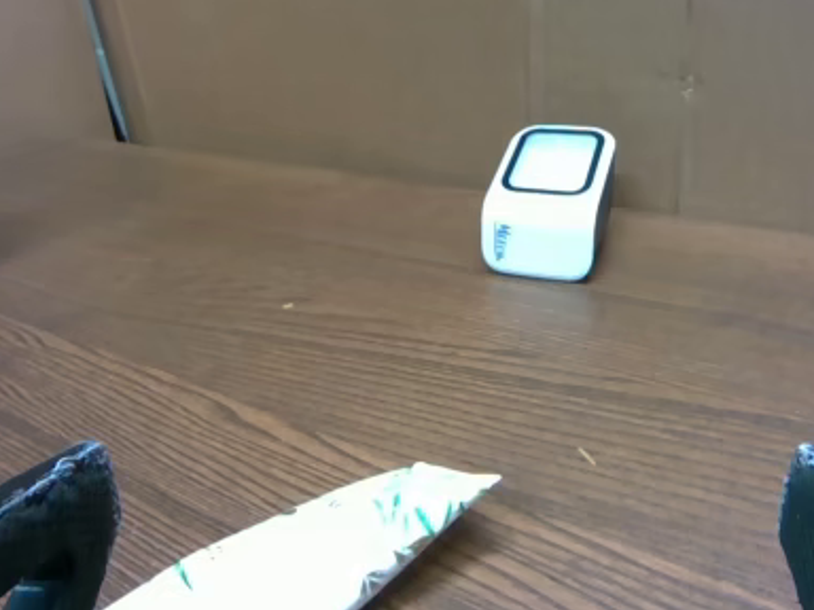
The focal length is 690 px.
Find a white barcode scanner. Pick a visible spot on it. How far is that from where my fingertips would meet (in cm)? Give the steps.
Where the fingertips would meet: at (444, 482), depth ≈ 9.5 cm
White barcode scanner: at (547, 200), depth ≈ 52.5 cm
Ahead = object depth − fingertip depth = 52.5 − 9.5 = 43.0 cm
Right of the fingertips ≈ 7.8 cm
Down from the fingertips ≈ -5.8 cm
Distance = √(ahead² + right² + down²) = √(43.0² + 7.8² + (-5.8)²) = 44.1 cm
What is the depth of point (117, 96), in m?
1.061
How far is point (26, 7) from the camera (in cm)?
97.5
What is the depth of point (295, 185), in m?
0.791
